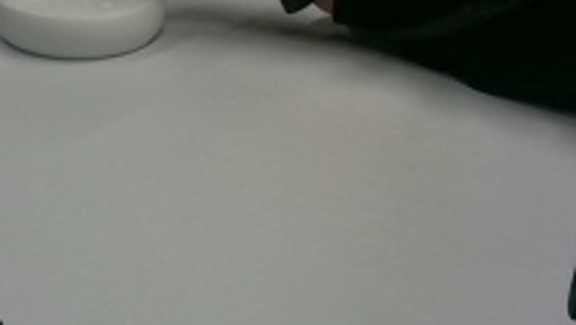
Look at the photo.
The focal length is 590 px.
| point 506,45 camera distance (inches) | 14.7 |
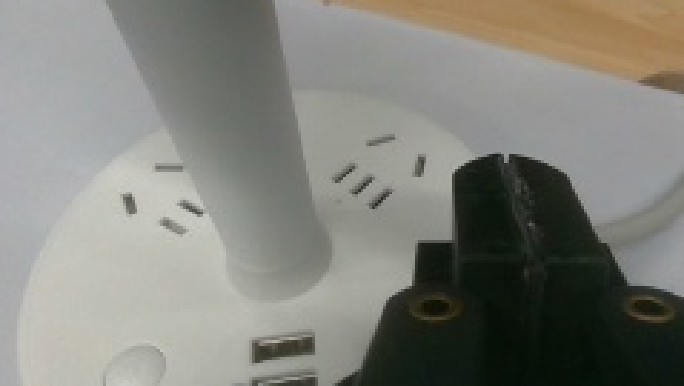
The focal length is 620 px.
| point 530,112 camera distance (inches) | 8.4 |
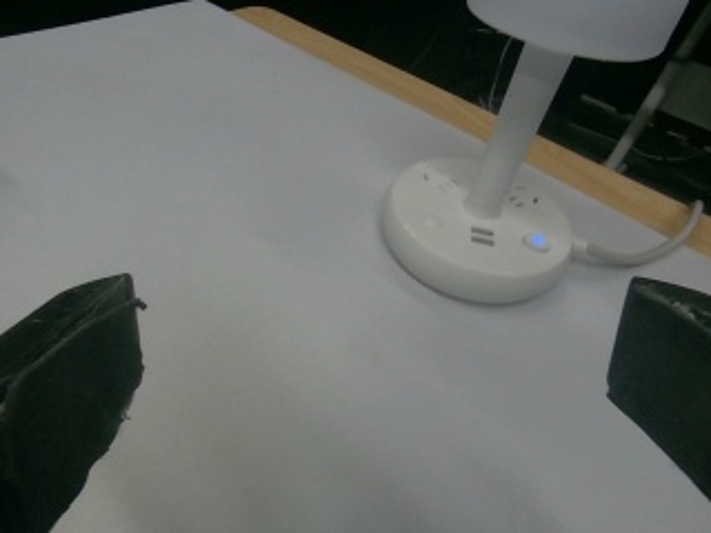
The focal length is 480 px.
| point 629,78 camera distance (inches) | 68.6 |
